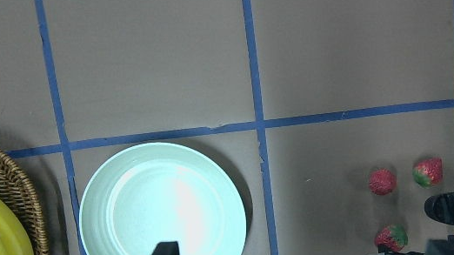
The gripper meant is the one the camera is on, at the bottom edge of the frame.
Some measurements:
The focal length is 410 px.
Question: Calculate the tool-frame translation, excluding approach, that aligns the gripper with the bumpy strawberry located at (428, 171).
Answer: Right by 15.9 cm, then down by 4.5 cm

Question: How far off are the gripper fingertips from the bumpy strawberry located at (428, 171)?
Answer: Approximately 34.5 cm

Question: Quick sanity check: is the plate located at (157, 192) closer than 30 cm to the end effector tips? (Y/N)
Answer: N

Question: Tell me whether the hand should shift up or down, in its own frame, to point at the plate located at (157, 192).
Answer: Down

